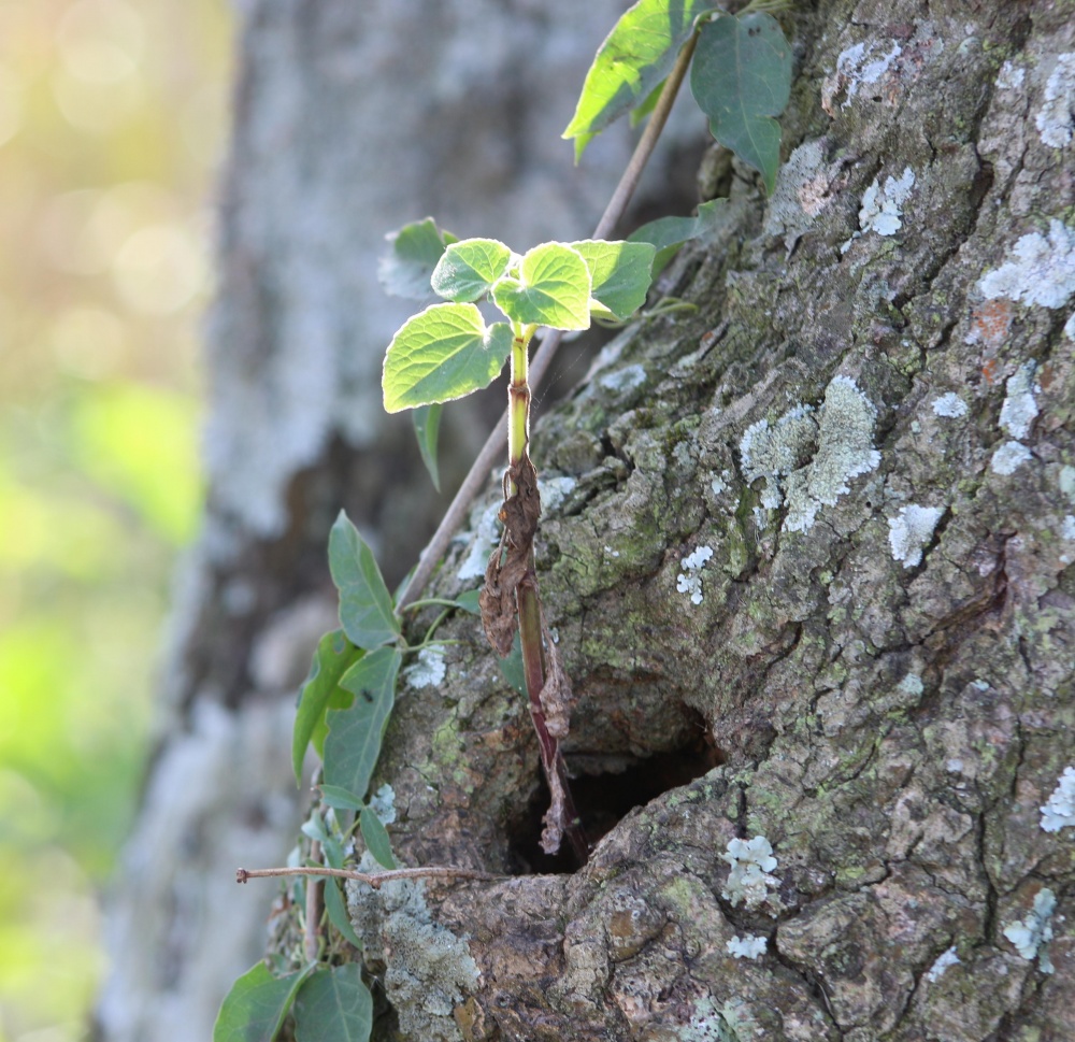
End to end, the pale gray lichen @ (833, 454) spans about 0.042 m.
End to end, the young green leaf @ (744, 87) spans about 0.052 m.
End to end, the peeling brown husk @ (511, 556) spans about 0.051 m.
End to end, the dark cavity opening @ (607, 799) spans about 0.074 m.
The estimated depth of the dark cavity opening @ (607, 799) from the camera is 0.492 m.
Side to side, the width of the young green leaf @ (744, 87) is about 0.028 m.
Measured from the camera, the farther of the peeling brown husk @ (511, 556) and the vine stem @ (547, 341) is the vine stem.
